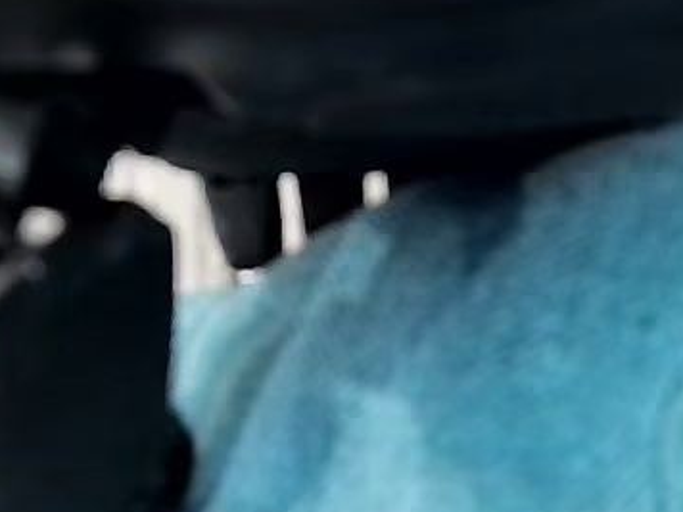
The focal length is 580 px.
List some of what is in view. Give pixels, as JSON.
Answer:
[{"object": "cushion", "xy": [528, 436]}]

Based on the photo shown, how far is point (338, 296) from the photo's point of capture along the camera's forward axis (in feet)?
0.348

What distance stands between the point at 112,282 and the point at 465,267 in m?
0.059

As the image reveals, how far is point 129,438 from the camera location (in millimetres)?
76

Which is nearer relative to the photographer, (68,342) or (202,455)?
(68,342)

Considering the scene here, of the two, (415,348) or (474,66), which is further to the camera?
(415,348)

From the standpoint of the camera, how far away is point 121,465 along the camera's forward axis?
0.252 feet

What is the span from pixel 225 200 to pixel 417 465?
61 mm

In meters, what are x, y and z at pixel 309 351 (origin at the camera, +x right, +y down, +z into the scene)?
(-0.006, 0.018, 0.106)

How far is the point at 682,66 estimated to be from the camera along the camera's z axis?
2.40 inches

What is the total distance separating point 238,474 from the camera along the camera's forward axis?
10.6 centimetres

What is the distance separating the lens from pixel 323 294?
0.351 ft

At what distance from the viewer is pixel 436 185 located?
103mm

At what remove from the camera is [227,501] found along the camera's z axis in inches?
4.19

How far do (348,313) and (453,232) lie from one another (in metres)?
0.024

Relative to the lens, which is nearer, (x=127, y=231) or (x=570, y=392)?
(x=127, y=231)

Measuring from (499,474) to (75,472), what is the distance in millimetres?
67

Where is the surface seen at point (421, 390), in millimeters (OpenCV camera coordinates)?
(14, 24, 101)
